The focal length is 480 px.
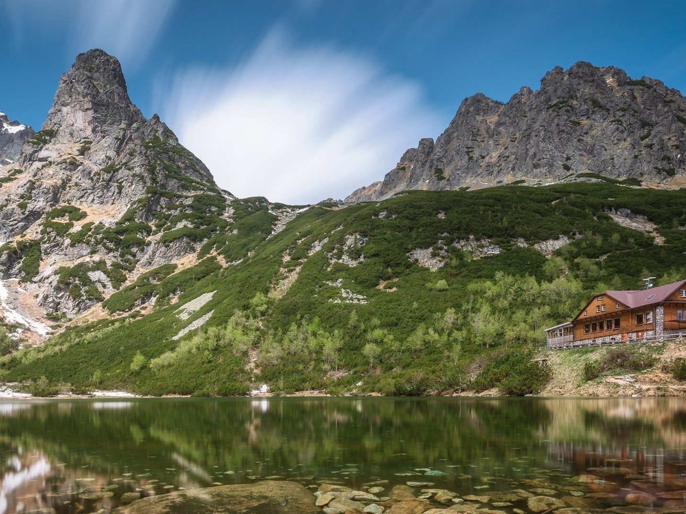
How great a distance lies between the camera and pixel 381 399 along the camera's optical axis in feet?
203

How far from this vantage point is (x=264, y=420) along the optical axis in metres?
34.9

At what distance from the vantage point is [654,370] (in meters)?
49.1

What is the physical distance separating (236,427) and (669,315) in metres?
52.3

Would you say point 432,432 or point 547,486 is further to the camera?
point 432,432

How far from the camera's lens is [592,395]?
49.9 m

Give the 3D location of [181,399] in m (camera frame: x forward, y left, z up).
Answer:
(75.95, 25.58, -22.69)

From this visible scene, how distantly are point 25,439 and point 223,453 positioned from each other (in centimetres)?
1362

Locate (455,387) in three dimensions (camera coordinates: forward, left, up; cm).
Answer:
(6469, -1490, -1743)

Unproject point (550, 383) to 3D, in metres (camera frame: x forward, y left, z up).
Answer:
(56.39, -23.82, -14.61)

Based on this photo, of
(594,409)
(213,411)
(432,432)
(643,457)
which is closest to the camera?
(643,457)

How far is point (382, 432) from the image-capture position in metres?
26.2

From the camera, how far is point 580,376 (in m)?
54.0

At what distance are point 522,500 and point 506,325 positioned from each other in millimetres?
69402

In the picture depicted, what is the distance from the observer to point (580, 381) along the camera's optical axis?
53.2 metres

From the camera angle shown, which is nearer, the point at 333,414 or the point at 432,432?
the point at 432,432

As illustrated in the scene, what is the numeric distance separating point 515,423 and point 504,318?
5444 centimetres

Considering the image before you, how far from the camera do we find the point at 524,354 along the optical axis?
210 feet

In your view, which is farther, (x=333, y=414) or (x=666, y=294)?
(x=666, y=294)

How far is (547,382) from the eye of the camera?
5666 centimetres

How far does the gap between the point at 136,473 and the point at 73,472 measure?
2323 millimetres

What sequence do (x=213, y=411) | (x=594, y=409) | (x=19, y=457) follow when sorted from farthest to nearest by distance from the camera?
(x=213, y=411) → (x=594, y=409) → (x=19, y=457)

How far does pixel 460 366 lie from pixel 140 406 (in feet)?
139
